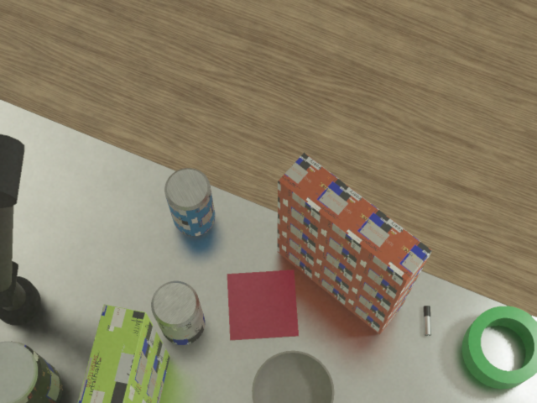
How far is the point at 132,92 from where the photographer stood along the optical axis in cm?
233.7

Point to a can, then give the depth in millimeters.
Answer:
(190,201), 1281 millimeters

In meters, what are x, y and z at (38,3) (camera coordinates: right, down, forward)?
(-0.623, -0.535, 2.435)

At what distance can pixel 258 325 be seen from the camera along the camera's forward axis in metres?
1.34

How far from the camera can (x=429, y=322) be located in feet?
4.36

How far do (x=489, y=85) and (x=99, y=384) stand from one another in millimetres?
1593

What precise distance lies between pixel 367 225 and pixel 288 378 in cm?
32.8

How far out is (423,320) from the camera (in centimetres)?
134.2

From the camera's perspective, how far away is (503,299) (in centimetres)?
213.6

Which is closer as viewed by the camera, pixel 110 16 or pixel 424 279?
pixel 424 279

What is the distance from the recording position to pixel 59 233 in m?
1.39

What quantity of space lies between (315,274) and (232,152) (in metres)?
0.99

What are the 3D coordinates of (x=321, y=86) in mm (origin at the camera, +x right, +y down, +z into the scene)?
(139, -298, 2340)

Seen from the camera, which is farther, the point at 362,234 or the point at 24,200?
the point at 24,200

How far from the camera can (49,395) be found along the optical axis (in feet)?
4.07

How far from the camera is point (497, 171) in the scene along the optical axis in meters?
2.25

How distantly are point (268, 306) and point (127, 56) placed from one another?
3.998ft

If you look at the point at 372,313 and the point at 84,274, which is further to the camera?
the point at 84,274

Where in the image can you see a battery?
(427, 321)
